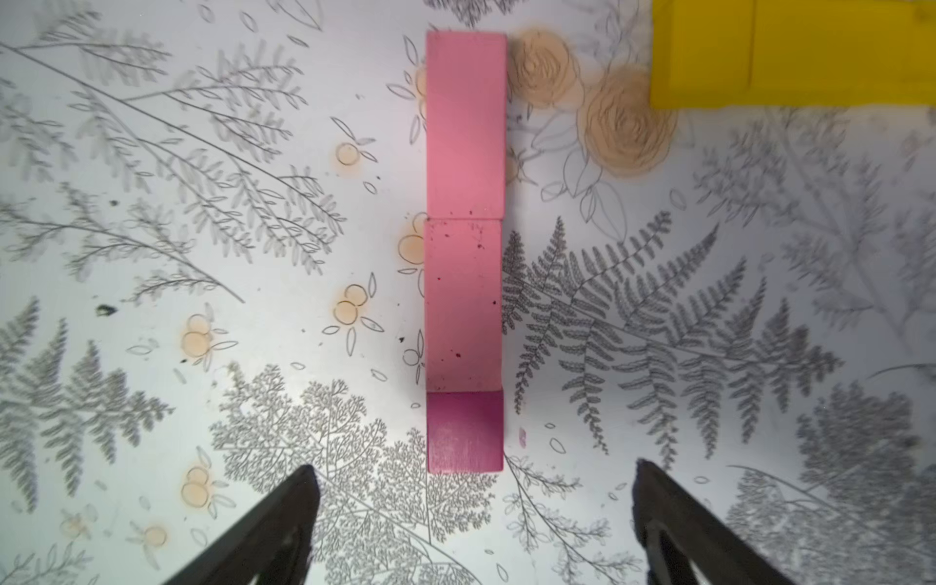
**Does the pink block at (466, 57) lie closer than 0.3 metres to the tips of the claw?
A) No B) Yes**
B)

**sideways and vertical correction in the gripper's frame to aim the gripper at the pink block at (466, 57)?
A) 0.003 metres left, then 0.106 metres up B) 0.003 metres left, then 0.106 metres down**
A)

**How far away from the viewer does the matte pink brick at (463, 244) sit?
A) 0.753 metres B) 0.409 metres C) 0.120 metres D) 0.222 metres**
C)

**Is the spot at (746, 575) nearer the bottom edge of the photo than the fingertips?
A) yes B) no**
A)

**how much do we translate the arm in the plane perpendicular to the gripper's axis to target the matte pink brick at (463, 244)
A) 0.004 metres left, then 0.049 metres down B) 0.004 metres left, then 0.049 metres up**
B)

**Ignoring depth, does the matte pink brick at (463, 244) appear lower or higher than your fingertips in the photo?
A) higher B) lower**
A)

